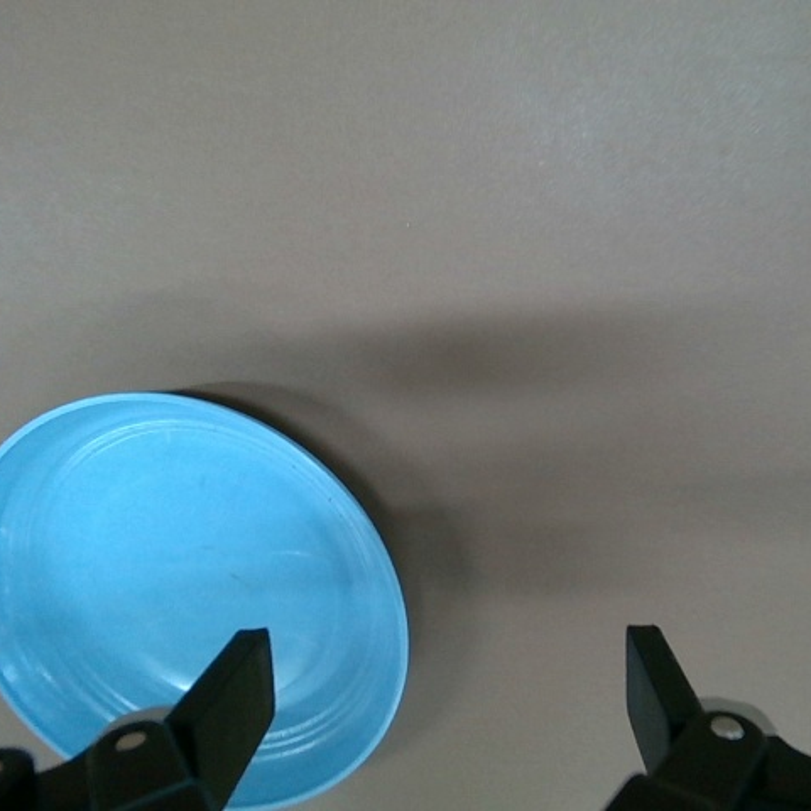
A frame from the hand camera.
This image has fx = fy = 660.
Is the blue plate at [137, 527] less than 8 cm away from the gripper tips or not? no
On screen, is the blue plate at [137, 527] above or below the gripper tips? above
